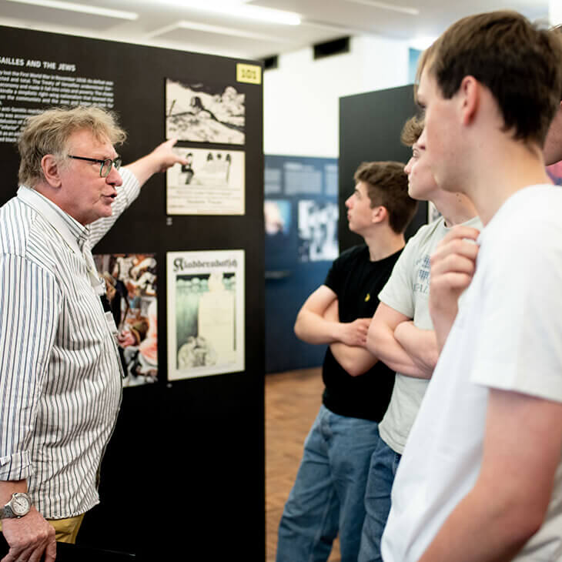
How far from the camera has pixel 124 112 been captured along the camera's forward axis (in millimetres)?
2676

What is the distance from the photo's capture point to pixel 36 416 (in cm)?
182

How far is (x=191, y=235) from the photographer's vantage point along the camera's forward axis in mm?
2865

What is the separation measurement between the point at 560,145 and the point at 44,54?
182 cm

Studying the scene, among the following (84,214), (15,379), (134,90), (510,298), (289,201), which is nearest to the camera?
(510,298)

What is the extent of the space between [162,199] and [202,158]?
251 millimetres

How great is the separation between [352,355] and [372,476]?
17.4 inches

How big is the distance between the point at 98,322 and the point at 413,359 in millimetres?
928

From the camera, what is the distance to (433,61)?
0.99m

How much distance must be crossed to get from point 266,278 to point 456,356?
650 centimetres

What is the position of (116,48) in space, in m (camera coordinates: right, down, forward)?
(-0.63, -0.89, 2.65)

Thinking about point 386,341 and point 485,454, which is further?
point 386,341

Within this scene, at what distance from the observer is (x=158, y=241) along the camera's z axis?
9.15 ft

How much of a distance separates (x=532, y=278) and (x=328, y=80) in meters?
9.04

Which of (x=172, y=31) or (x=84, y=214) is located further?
(x=172, y=31)

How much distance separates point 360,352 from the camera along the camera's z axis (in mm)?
2473

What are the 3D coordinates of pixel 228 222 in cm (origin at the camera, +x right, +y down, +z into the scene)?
(-23, -25, 296)

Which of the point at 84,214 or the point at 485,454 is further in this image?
the point at 84,214

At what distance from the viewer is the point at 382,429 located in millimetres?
2223

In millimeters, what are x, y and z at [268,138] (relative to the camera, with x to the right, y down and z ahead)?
(-183, -2061, 9977)

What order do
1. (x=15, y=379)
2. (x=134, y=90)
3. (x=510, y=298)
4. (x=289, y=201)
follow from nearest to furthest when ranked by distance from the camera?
(x=510, y=298), (x=15, y=379), (x=134, y=90), (x=289, y=201)

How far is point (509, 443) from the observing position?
82 cm

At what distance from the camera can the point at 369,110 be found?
11.4 ft
